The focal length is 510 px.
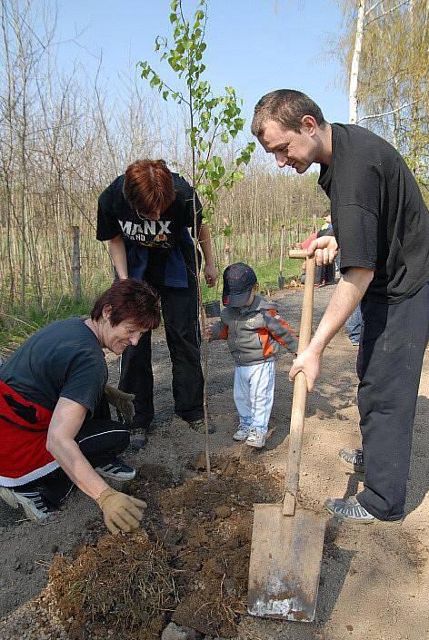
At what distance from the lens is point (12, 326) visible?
6.25 metres

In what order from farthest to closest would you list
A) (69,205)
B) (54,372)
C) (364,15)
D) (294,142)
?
(364,15) → (69,205) → (54,372) → (294,142)

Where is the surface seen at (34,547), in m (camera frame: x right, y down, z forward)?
(-0.85, 1.09, 2.42)

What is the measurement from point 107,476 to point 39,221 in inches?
206

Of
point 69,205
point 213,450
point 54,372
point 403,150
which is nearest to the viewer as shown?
point 54,372

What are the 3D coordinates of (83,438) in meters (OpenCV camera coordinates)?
(-0.70, 0.63, 2.71)

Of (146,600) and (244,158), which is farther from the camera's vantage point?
(244,158)

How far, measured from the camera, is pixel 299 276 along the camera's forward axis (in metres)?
12.9

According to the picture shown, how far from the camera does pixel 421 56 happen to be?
1224 cm

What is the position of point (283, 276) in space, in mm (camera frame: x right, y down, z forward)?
(1651, -1048, 12335)

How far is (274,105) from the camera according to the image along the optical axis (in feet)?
6.33

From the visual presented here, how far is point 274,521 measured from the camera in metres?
2.13

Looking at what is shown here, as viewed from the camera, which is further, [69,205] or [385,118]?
[385,118]

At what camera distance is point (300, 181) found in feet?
56.1

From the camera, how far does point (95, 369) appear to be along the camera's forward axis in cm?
232

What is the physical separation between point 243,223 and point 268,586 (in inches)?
469

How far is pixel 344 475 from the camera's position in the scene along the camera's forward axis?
3082mm

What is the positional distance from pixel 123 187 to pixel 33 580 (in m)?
2.04

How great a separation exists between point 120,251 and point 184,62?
49.7 inches

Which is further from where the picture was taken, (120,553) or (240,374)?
(240,374)

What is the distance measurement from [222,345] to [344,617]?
4.06 m

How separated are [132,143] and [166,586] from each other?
26.0 ft

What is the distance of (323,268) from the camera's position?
32.8 ft
